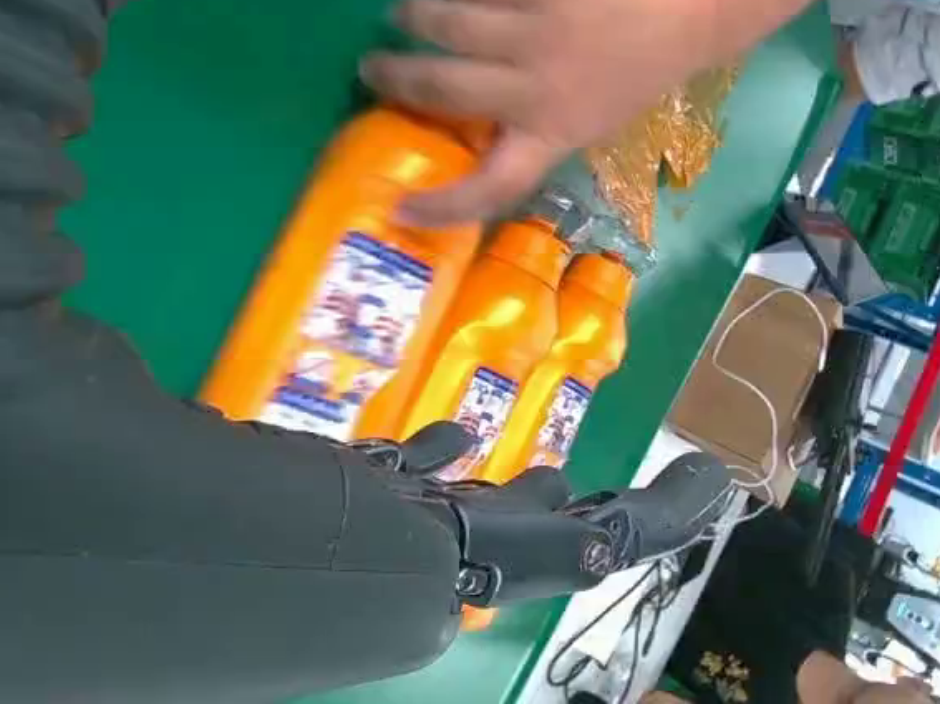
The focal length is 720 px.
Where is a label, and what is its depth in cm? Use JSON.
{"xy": [367, 305], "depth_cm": 33.1}
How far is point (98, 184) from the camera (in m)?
0.27
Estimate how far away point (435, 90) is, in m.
0.31
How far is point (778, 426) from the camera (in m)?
0.80
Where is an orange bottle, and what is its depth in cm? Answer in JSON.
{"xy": [494, 338], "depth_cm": 41.7}
